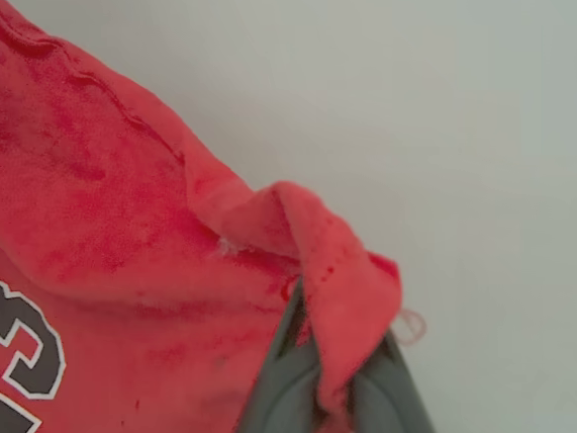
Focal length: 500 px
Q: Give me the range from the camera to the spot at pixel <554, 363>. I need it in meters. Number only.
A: 0.31
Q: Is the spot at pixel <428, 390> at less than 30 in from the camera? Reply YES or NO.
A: YES.
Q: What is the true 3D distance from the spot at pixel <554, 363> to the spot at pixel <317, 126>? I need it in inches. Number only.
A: 9
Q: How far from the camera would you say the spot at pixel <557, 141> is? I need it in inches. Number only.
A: 10
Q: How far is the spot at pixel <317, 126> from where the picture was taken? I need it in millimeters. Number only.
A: 300
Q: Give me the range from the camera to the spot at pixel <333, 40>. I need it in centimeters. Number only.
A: 27
